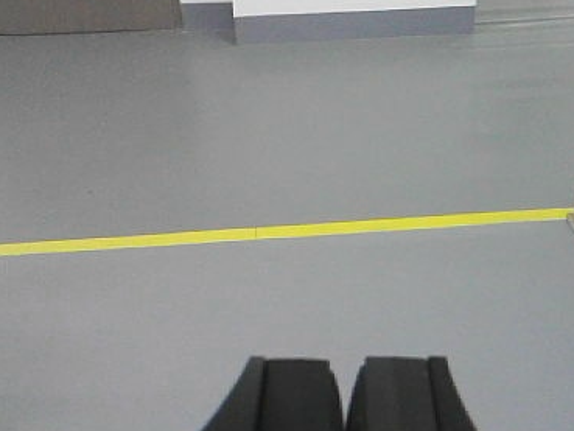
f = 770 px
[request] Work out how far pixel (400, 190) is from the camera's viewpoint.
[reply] The depth at pixel (400, 190) is 1.98 metres.
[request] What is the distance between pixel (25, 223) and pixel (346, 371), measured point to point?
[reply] As the crow flies, pixel (25, 223) to pixel (346, 371) is 1.00 metres.
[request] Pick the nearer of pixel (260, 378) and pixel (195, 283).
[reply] When pixel (260, 378) and pixel (195, 283) are compared by distance to the camera, the closer is pixel (260, 378).
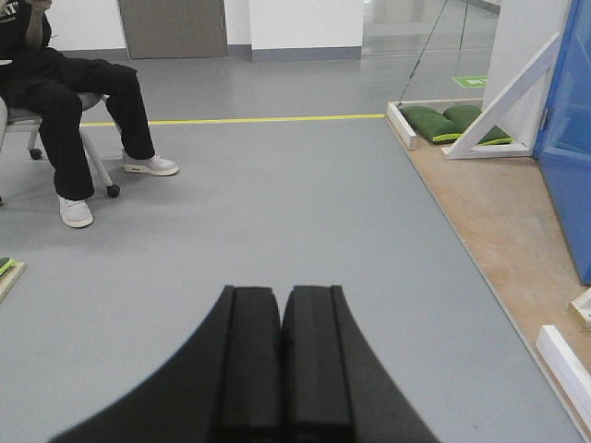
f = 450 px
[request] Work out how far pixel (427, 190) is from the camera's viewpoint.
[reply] The depth at pixel (427, 190) is 1.99 metres.
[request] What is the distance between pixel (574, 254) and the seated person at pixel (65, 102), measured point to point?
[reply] As the crow flies, pixel (574, 254) to the seated person at pixel (65, 102) is 1.82 metres.
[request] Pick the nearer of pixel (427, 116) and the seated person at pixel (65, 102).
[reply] When pixel (427, 116) and the seated person at pixel (65, 102) are compared by distance to the camera, the closer is the seated person at pixel (65, 102).
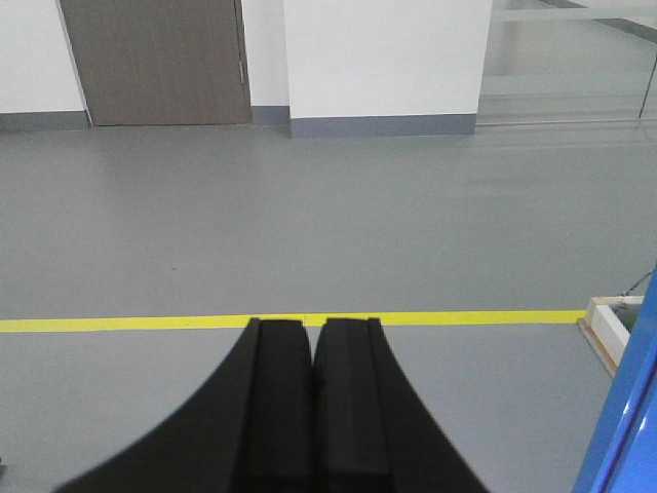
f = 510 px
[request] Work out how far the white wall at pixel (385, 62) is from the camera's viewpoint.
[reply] The depth at the white wall at pixel (385, 62) is 2.48 metres.
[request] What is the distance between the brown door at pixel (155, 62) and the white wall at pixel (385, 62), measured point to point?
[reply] As the crow flies, the brown door at pixel (155, 62) to the white wall at pixel (385, 62) is 1.23 metres.
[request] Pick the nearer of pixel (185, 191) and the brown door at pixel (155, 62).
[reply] When pixel (185, 191) and the brown door at pixel (155, 62) are compared by distance to the camera, the closer is pixel (185, 191).
